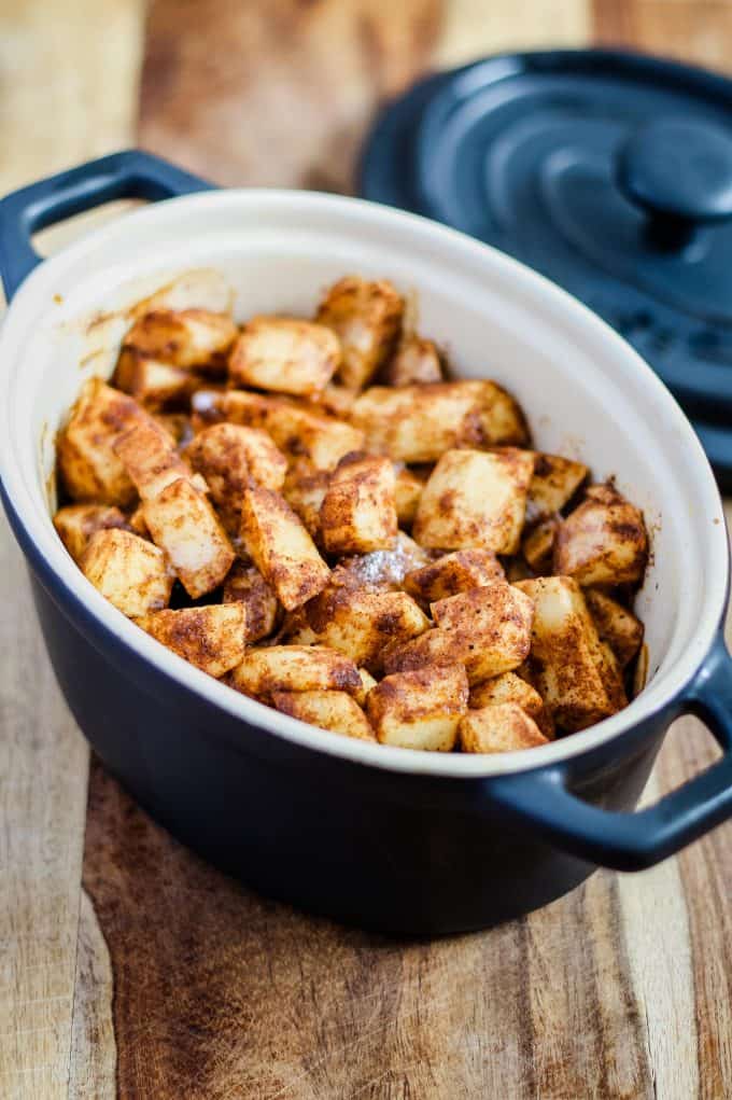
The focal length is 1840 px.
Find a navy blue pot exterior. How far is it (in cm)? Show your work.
Location: (323, 801)
Edges: (76, 718), (574, 885)
Size in the image = √((574 - 76)² + (885 - 718)²) = 525 px
Actual size ≈ 9.8 cm
Distance = focal length × actual size / size in the image = 1840 × 9.8 / 525 = 34.3 cm
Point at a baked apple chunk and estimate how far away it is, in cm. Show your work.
Location: (569, 656)
Edges: (545, 576), (590, 725)
Size in the image = √((590 - 545)² + (725 - 576)²) = 156 px
Actual size ≈ 3.1 cm
Distance = focal length × actual size / size in the image = 1840 × 3.1 / 156 = 36.6 cm
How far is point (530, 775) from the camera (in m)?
0.315
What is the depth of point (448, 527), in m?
0.390
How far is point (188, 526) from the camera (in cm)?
37.3
